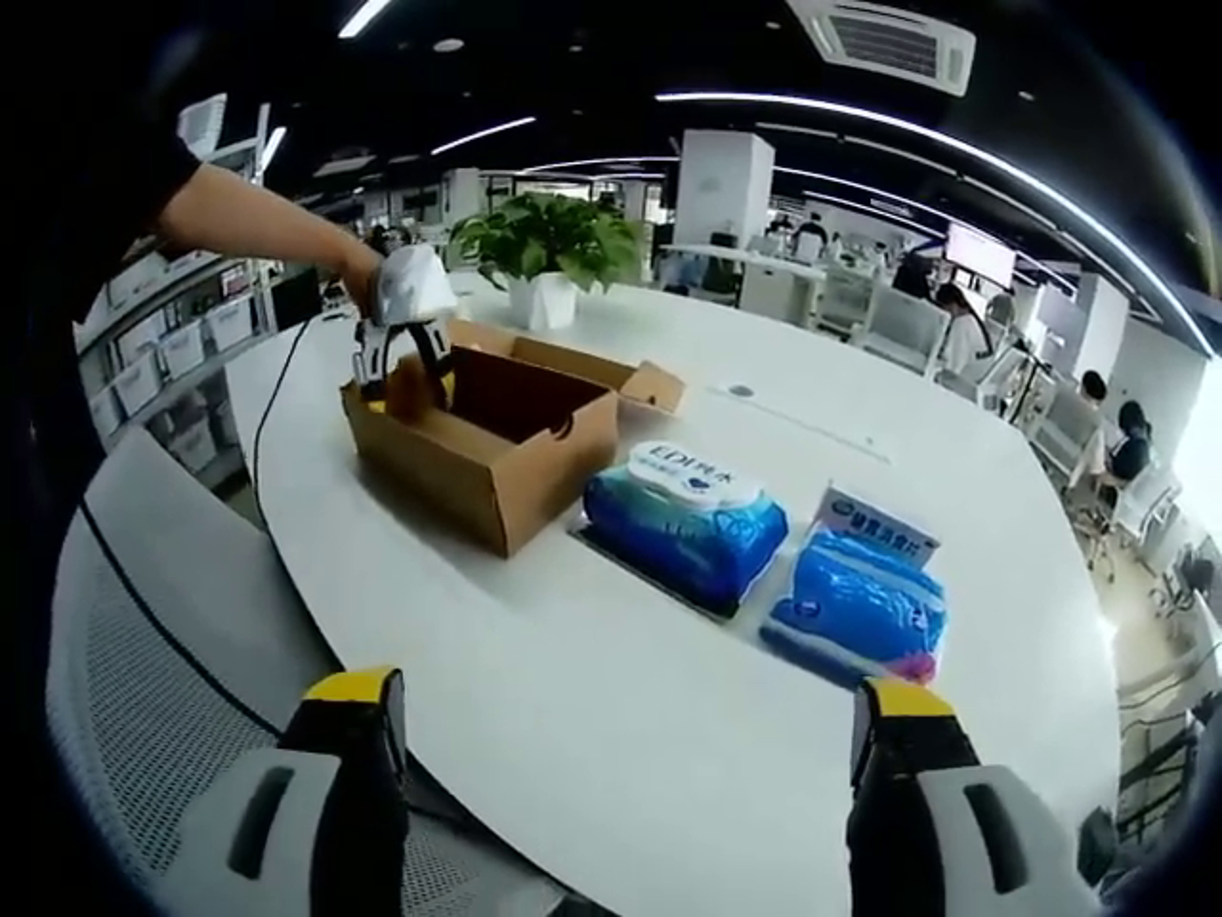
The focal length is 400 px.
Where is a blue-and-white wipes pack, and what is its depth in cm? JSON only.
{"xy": [680, 516], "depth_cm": 27.9}
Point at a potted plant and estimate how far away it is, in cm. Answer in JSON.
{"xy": [554, 243], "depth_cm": 65.0}
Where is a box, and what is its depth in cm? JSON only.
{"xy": [506, 459], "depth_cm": 26.5}
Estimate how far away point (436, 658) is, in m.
0.236
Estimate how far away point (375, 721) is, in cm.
7.0
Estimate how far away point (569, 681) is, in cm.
23.6
